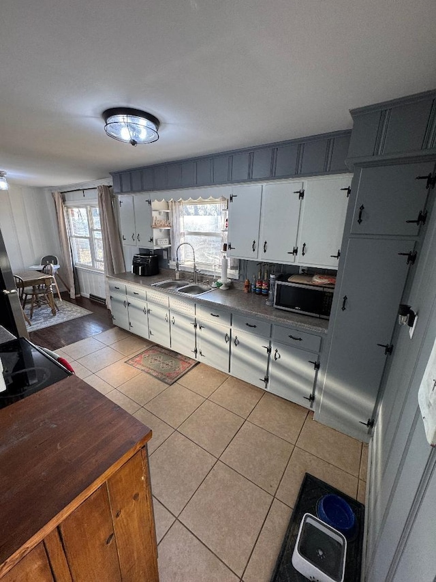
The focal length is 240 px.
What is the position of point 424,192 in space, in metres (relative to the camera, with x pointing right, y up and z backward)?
(1.26, 0.60, -1.45)

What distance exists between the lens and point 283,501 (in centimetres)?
153

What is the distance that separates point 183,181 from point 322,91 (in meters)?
1.84

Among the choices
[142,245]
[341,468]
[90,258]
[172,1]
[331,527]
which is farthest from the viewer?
[90,258]

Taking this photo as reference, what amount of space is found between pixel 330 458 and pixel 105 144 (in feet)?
11.0

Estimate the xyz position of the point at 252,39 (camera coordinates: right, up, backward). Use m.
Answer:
(0.14, 1.02, -0.96)

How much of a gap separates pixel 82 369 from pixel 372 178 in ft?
11.2

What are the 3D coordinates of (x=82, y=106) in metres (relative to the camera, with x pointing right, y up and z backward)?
(-0.87, 1.17, -1.50)

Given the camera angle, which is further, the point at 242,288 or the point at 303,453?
the point at 242,288

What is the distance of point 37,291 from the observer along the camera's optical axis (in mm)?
4402

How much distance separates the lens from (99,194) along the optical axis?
4113 mm

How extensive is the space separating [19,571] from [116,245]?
407cm

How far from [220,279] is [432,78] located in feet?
7.97

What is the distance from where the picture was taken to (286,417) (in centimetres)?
219

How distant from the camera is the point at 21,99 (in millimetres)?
1426

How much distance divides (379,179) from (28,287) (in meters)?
5.89

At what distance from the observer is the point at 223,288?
2.93 meters

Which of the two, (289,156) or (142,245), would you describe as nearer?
(289,156)

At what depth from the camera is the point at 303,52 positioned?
103cm

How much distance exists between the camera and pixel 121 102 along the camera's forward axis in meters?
1.46

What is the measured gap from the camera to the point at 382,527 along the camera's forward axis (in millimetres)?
1060

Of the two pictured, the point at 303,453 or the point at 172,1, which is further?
the point at 303,453

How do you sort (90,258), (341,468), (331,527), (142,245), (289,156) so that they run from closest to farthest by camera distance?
(331,527) → (341,468) → (289,156) → (142,245) → (90,258)
